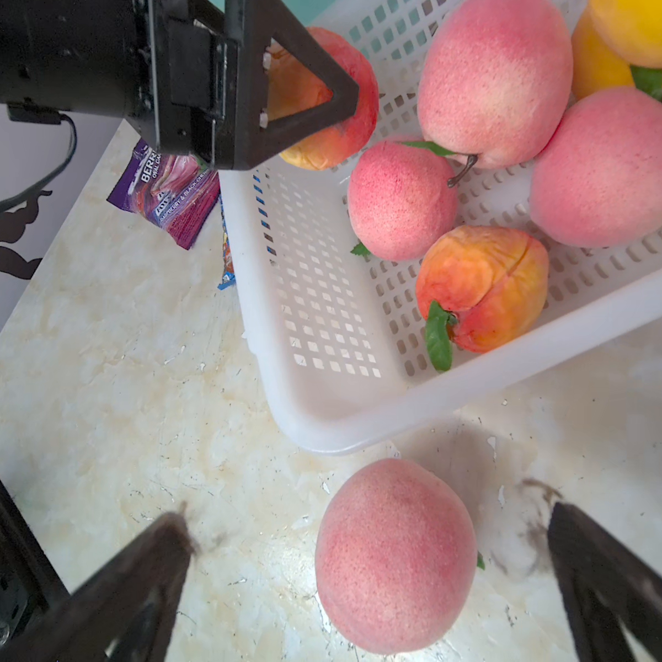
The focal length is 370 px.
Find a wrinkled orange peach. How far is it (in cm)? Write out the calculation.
Position in the image: (484, 270)
Endpoints: (416, 283), (546, 295)
Span in pixels = sqrt((546 - 416)**2 + (295 - 283)**2) = 131 px
Actual span ~ 6.9 cm
Depth = focal length * actual span / span in pixels = 370 * 6.9 / 131 = 19.5 cm
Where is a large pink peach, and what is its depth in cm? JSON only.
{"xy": [396, 539], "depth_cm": 16.5}
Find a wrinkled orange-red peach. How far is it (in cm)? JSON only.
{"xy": [297, 88], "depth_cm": 20.2}
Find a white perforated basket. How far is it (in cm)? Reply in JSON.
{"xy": [352, 382], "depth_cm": 22.0}
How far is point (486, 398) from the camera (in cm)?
24.2
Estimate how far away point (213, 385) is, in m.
0.337
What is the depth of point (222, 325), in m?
0.356
